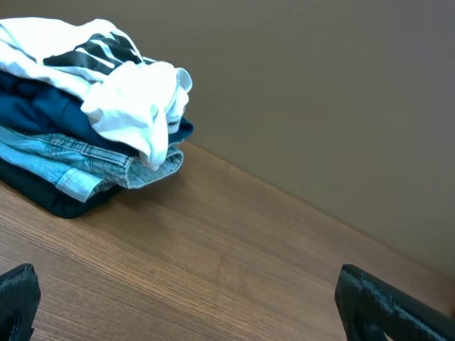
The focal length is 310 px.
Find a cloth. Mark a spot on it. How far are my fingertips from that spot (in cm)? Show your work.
Where the fingertips would meet: at (187, 280), depth ≈ 9.5 cm
Cloth: at (85, 58), depth ≈ 31.7 cm
Ahead = object depth - fingertip depth = 31.7 - 9.5 = 22.2 cm
Right of the fingertips ≈ -10.7 cm
Down from the fingertips ≈ -15.1 cm
Distance = √(ahead² + right² + down²) = √(22.2² + (-10.7)² + (-15.1)²) = 28.9 cm
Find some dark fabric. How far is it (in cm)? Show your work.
Position in the image: (34, 108)
Opposite edges: (19, 130), (51, 86)
Size in pixels = √((51 - 19)² + (130 - 86)²) = 54 px
True size ≈ 5.9 cm
Distance = focal length · true size / size in pixels = 310 · 5.9 / 54 = 33.9 cm
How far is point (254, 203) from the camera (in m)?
0.548
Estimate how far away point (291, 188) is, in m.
0.652
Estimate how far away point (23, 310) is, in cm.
8.7
